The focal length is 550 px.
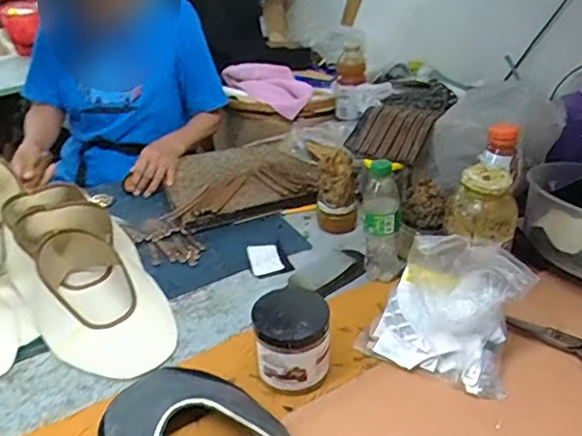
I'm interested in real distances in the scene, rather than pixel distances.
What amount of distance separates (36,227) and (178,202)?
277mm

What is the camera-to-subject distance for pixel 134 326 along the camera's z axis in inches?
29.40

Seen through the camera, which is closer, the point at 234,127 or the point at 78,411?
the point at 78,411

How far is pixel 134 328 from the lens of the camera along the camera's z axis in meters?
0.74

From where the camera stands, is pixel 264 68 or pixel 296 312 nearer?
pixel 296 312

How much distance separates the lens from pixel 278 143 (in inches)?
46.29

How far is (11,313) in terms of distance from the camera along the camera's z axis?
768 millimetres

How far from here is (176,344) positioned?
2.430 feet

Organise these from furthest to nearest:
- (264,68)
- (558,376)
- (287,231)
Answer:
(264,68), (287,231), (558,376)

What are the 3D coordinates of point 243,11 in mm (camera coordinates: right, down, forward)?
(-131, -569, 1527)

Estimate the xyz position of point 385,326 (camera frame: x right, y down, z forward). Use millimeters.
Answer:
(124, 142, 725)

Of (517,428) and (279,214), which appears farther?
(279,214)

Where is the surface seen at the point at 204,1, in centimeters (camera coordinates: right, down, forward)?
(-24.6, -61.8, 158.3)

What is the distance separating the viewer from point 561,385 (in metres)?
0.68

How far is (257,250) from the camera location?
0.88 metres

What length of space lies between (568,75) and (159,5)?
820mm

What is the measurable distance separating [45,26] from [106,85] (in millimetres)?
168

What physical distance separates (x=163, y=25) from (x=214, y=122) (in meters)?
0.23

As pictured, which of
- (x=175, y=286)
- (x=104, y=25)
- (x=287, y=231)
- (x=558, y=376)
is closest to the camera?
(x=558, y=376)

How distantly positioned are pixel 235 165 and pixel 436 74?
47.5cm

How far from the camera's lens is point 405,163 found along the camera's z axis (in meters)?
0.89

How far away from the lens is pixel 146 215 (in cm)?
100.8

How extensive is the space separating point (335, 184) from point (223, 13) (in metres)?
0.89
